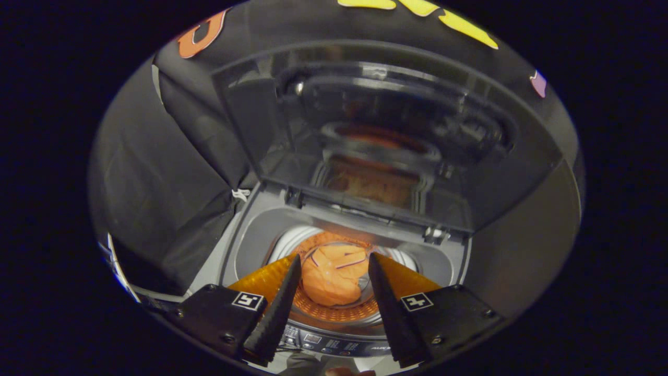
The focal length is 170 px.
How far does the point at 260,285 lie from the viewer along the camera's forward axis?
0.276 ft

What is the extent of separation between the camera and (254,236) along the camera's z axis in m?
0.233

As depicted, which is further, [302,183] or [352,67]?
[302,183]

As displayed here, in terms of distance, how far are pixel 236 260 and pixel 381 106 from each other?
0.281 metres

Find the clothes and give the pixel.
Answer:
(334, 274)

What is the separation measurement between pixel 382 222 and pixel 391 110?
173 millimetres

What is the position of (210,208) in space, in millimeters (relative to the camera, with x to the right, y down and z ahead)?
(-843, 136, 854)

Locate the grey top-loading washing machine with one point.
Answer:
[250,235]

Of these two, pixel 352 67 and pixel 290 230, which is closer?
pixel 352 67

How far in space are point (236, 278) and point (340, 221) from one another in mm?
194

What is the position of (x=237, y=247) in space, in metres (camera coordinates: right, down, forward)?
(-0.154, 0.098, 0.206)

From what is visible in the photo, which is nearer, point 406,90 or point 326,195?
point 406,90

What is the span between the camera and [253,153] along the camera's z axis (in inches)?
7.67

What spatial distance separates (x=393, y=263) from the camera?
0.121 meters

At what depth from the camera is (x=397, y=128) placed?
0.381 feet

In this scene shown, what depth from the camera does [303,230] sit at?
0.983ft

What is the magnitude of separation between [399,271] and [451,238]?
6.45 inches

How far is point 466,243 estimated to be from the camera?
0.652 feet

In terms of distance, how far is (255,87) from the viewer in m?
0.112
